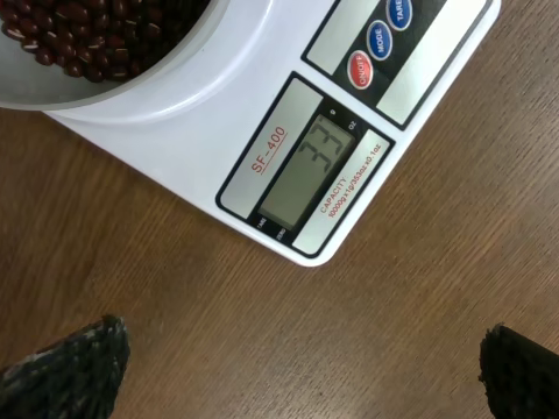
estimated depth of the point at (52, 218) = 8 in.
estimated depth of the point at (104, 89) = 6 in.
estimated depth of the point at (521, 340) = 3 in.
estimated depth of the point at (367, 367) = 8 in.
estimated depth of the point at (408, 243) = 8 in.
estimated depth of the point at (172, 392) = 9 in.
